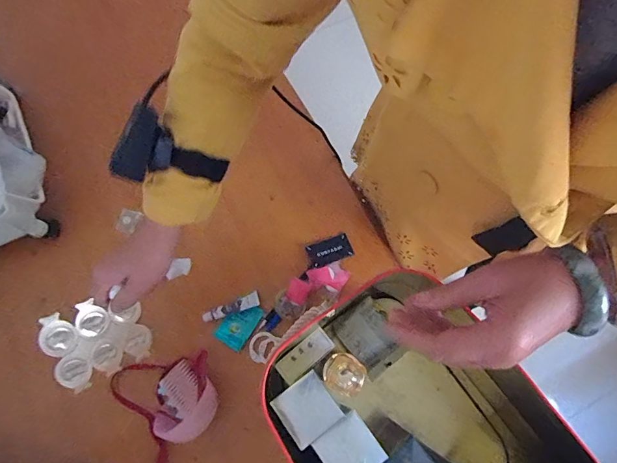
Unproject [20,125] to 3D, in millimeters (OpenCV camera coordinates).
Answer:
(-481, -177, 664)

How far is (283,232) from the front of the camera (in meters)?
0.66

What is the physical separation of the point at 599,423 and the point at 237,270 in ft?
4.28

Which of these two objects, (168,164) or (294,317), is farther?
(294,317)

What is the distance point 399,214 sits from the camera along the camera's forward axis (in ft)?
1.73

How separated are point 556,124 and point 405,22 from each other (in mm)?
86

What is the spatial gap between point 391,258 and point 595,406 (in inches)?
44.53

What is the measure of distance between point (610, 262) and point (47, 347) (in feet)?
1.73

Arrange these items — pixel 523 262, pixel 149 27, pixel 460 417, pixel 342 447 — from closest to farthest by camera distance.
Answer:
pixel 523 262 → pixel 342 447 → pixel 460 417 → pixel 149 27

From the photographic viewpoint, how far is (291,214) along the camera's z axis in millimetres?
667

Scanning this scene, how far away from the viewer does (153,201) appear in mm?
393

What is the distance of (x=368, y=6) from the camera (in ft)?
0.66

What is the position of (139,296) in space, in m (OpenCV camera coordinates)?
(-0.191, 0.073, 0.447)

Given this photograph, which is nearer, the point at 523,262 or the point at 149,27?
the point at 523,262

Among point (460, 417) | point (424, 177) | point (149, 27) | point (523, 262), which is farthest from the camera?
point (149, 27)

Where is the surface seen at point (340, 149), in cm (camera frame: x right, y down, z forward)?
(6.0, -15.2, 73.3)

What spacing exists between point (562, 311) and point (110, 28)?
119.4 centimetres

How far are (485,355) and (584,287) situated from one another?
0.265ft

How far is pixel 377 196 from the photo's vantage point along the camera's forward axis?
599mm

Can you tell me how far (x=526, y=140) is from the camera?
0.20 m

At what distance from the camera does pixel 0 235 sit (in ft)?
1.89

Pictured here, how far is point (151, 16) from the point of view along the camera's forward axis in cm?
112.9

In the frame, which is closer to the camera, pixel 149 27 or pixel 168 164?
pixel 168 164
